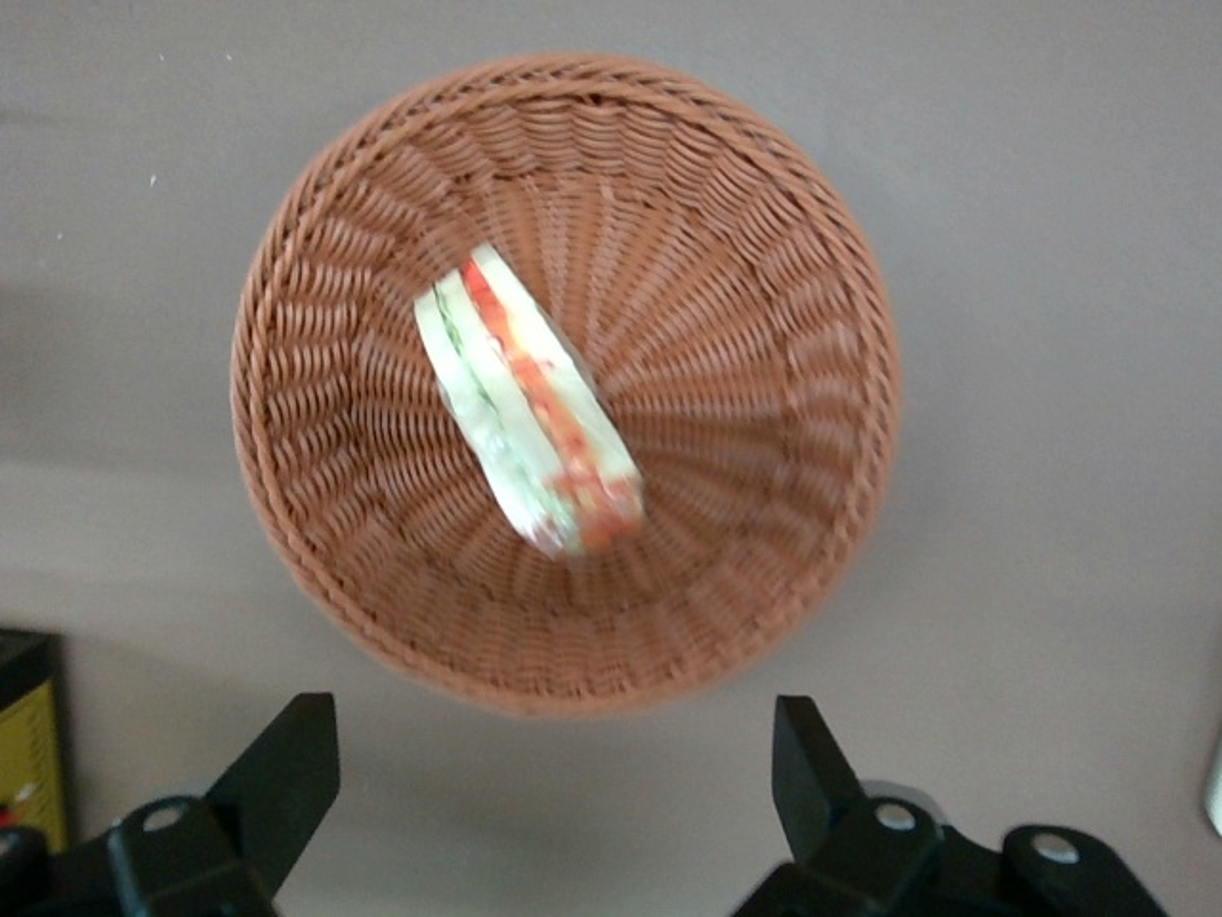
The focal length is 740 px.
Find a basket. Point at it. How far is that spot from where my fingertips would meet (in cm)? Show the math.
Where the fingertips would meet: pixel (561, 705), depth ≈ 16.3 cm
Basket: pixel (680, 239), depth ≈ 34.9 cm
Forward = object depth - fingertip depth = 34.9 - 16.3 = 18.6 cm
Right of the fingertips ≈ 4.2 cm
Down from the fingertips ≈ -16.0 cm
Total distance = √(forward² + right² + down²) = √(18.6² + 4.2² + (-16.0)²) = 24.9 cm
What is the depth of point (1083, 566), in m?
0.40
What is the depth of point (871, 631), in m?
0.41
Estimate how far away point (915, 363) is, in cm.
37.1
